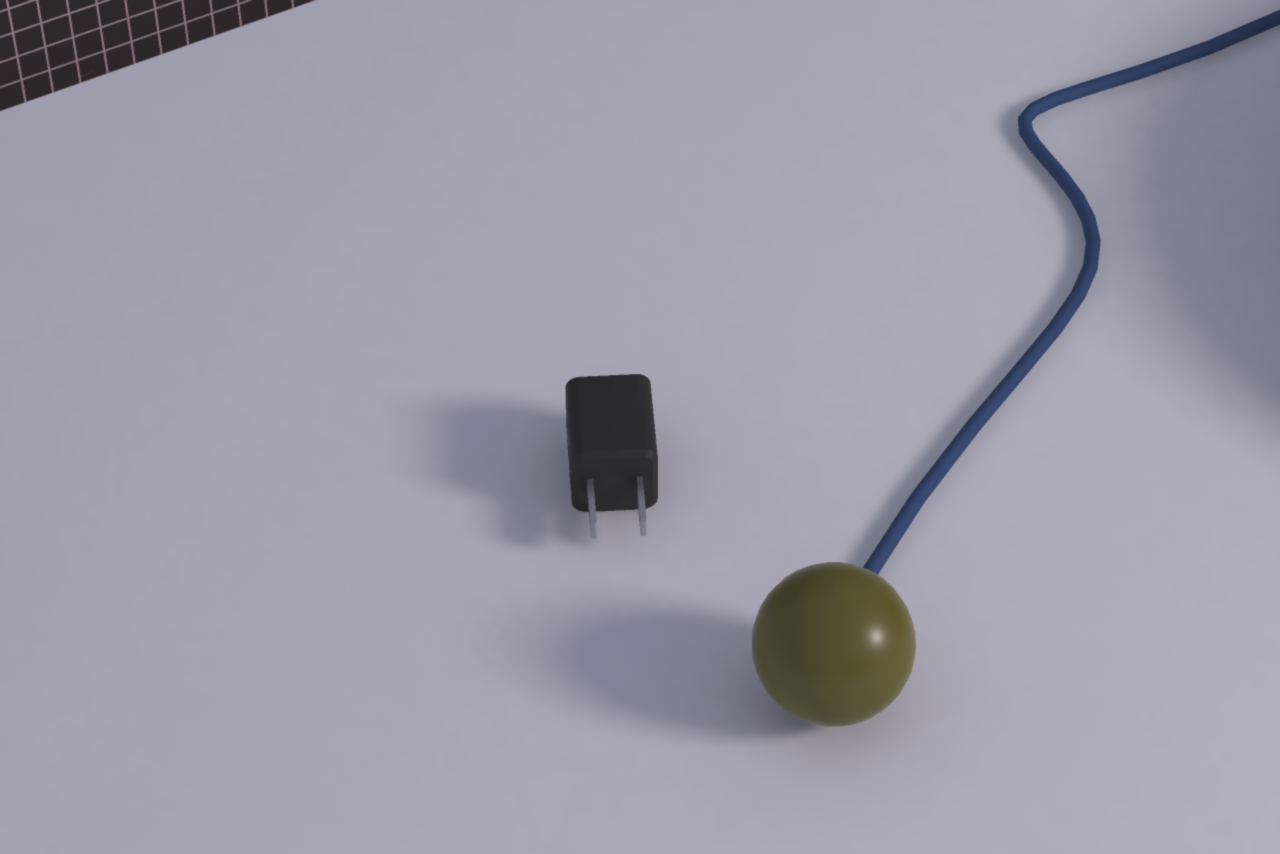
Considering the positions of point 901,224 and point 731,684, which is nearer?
point 731,684

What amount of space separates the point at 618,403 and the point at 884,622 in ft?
0.352

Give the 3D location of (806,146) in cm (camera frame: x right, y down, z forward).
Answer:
(4.9, -8.2, 92.3)

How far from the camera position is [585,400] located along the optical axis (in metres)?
0.818

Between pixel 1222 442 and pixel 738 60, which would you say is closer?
pixel 1222 442

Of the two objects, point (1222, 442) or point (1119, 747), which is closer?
point (1119, 747)

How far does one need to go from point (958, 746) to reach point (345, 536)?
0.168 metres

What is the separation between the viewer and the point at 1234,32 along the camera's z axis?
953mm

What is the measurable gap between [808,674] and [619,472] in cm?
9.1

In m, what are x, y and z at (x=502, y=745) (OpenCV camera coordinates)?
(-0.033, 0.078, 0.768)

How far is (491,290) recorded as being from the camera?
0.880m

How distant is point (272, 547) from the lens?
81.3 centimetres

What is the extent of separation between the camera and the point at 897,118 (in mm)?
931

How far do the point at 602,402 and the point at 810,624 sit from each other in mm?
102

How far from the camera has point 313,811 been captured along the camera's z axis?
754mm

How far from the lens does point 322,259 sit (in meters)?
0.889

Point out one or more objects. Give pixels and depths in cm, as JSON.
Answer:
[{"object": "charger", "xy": [611, 445], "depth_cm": 80.7}]

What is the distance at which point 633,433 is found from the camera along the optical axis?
0.810m
